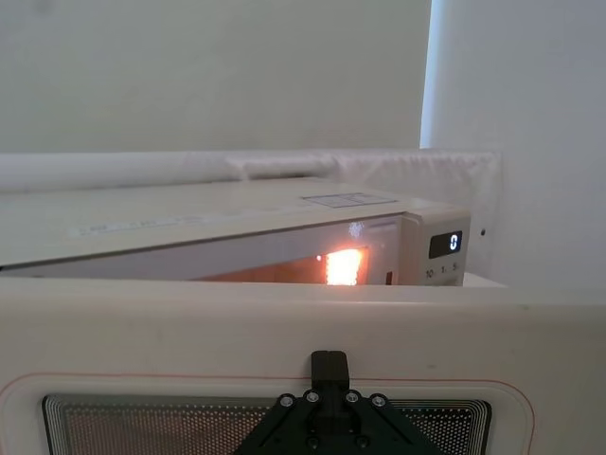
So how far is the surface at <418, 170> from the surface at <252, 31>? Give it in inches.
16.5 in.
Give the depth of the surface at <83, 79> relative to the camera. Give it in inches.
20.3 in.
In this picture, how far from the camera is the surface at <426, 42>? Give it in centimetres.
93.6 cm.
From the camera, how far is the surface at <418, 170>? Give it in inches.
31.0 in.
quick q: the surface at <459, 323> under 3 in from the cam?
No.
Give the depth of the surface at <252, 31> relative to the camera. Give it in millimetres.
650 mm.
